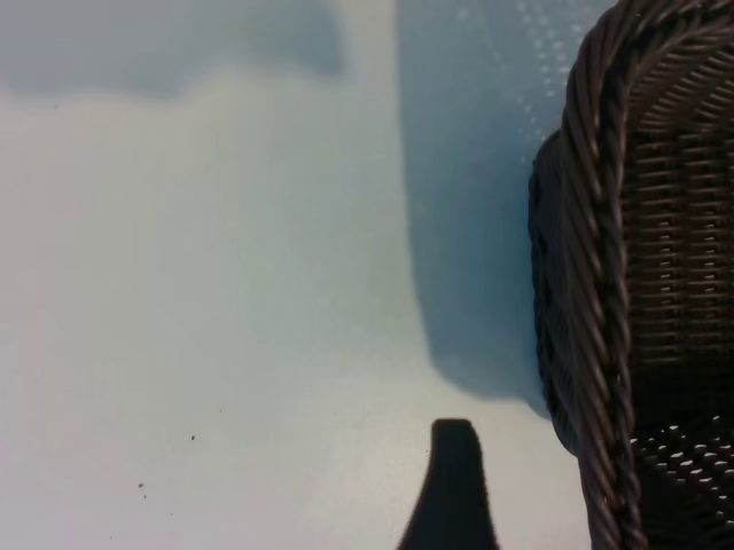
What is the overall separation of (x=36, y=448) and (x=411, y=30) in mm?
255

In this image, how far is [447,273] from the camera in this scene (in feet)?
0.99

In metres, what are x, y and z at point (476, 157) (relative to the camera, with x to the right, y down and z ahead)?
(0.051, -0.052, 0.299)

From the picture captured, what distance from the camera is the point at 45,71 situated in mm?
249

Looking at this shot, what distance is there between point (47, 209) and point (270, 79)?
11.1cm

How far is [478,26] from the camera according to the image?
0.29 metres

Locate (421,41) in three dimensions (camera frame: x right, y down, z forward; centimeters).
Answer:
(2.3, -10.5, 28.7)

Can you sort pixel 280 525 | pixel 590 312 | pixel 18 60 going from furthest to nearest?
pixel 280 525
pixel 18 60
pixel 590 312

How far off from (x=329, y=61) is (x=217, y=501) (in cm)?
21.4

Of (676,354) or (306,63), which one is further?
(676,354)

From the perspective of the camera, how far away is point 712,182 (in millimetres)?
324

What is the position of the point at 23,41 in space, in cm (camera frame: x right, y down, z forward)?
(-14.4, -9.0, 24.6)

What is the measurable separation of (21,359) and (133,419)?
0.05m

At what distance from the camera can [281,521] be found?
29.1 centimetres

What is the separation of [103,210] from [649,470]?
0.970 feet

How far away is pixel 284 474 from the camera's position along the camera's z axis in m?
0.29

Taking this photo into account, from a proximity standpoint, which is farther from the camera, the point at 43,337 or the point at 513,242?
the point at 513,242

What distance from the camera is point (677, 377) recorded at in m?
0.33

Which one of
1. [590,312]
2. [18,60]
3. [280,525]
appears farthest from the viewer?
[280,525]

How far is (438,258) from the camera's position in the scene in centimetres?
29.9

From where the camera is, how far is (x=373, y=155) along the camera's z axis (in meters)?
0.29

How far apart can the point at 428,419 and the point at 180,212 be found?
0.523ft

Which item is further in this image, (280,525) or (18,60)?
(280,525)
